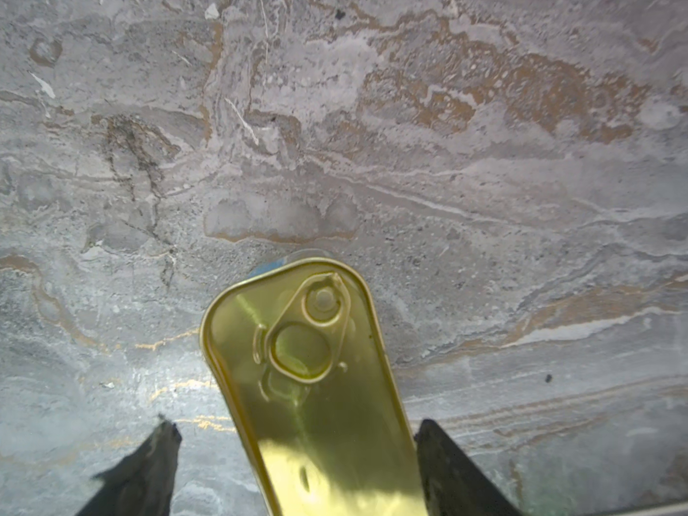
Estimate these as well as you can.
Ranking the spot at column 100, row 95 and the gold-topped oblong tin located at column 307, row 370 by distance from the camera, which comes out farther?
The spot at column 100, row 95 lies farther out.
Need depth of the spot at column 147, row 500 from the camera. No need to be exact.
Roughly 7 cm from the viewpoint.
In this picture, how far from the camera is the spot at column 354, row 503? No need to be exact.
The depth is 11 cm.
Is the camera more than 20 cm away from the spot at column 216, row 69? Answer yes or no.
No
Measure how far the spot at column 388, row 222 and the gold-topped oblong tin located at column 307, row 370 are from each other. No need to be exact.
Approximately 7 cm.
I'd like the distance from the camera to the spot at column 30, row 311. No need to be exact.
14 cm or so.
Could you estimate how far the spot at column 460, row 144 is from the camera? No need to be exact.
Estimated at 15 cm.
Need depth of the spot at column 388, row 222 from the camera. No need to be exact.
The depth is 15 cm.
